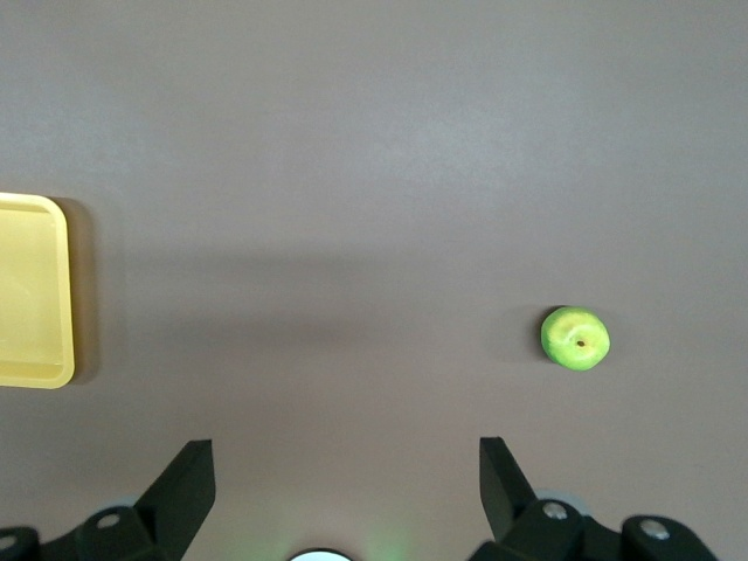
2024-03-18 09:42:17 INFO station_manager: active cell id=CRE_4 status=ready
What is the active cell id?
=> The active cell id is CRE_4.
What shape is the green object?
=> Round
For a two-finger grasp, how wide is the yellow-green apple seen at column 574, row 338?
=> around 0.084 metres
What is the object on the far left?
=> A yellow tray
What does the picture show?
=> A green apple and part of a yellow tray sit on a plain grey surface, with black gripper fingers at the bottom edge.
